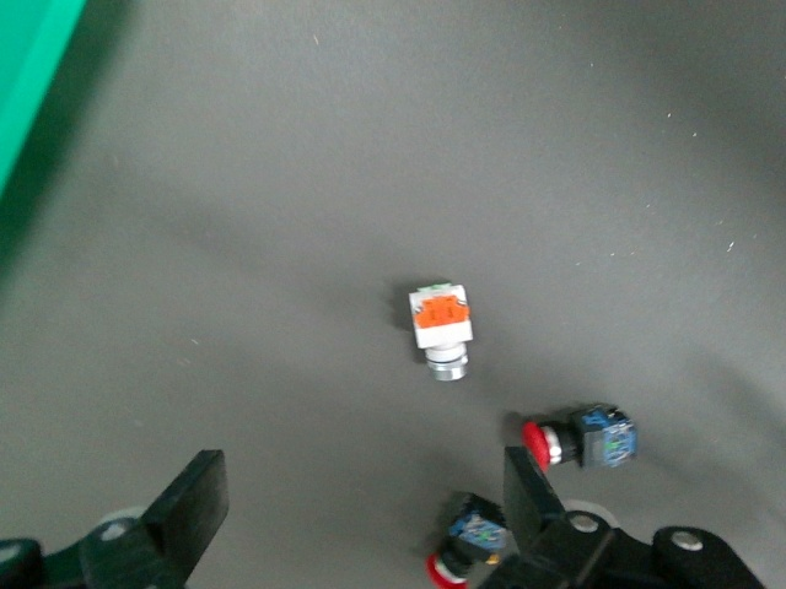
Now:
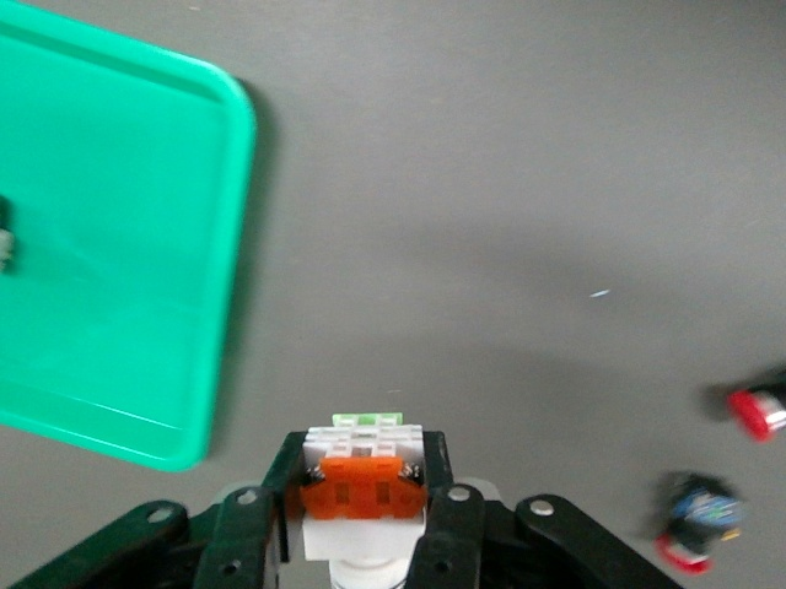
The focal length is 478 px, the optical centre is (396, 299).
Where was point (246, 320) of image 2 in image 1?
[42, 220]
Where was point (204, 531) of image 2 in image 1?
on the gripper
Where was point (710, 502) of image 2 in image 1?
[482, 524]
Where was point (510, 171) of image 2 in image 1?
[375, 144]
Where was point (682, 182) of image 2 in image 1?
[529, 208]
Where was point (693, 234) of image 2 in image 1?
[527, 262]
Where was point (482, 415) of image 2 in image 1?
[288, 393]
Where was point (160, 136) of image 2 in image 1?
out of view
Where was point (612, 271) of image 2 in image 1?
[448, 276]
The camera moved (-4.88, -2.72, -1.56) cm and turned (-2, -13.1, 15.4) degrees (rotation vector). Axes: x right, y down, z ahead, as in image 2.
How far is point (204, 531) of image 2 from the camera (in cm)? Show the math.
Match in image 1: it moves with the camera, so can't triangulate
Estimated depth ≈ 11.1 cm
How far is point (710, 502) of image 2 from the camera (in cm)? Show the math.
Match in image 1: (482, 524)
Lens distortion: small
With the camera's turn undone = (482, 524) rotated by (2, 13.1, -15.4) degrees = (659, 474)
Parallax in x = 659 - 710 = -51 px
Pixels from centre = 659 - 396 = 263 px
Depth = (focal length × move right - pixels from centre × move ahead) / parallax = (478 × (-4.88) - 263 × (-1.56)) / (-51) = (-2332.64 - (-410.28)) / (-51) = -1922.36 / (-51) = 37.7 cm
